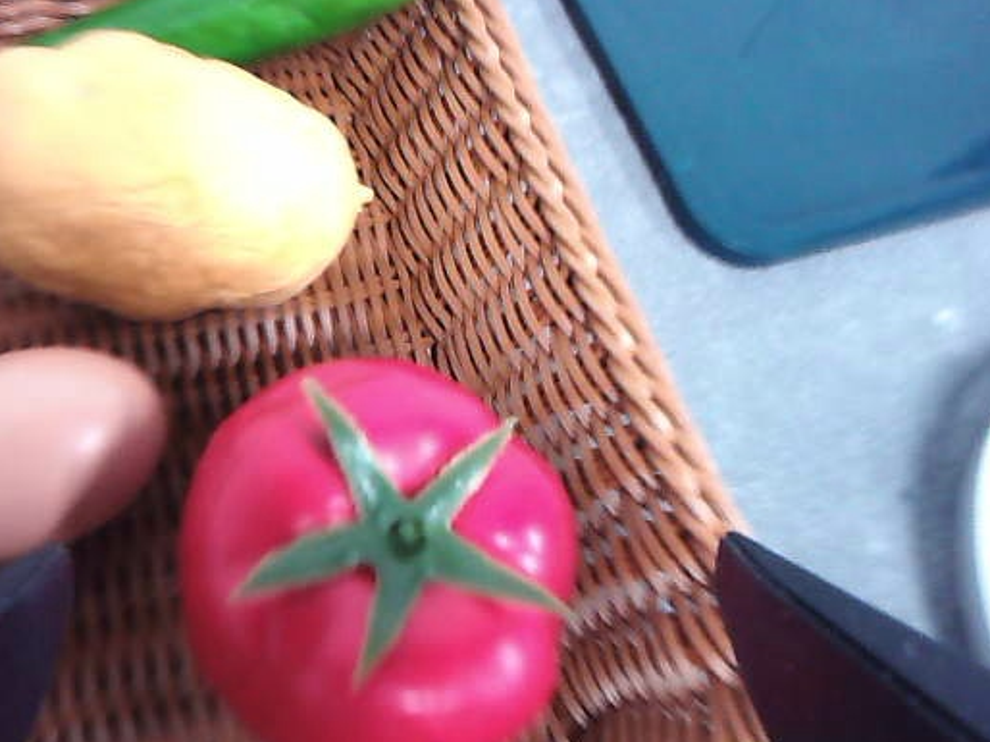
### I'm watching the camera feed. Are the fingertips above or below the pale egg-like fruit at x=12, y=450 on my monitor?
The fingertips appear below the pale egg-like fruit at x=12, y=450 in the picture.

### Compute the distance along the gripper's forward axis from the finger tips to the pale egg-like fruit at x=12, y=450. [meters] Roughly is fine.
Looks like 0.06 m.

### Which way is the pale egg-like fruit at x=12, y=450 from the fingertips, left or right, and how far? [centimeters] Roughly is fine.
My estimate is 8 cm left.

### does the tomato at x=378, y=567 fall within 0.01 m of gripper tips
No.

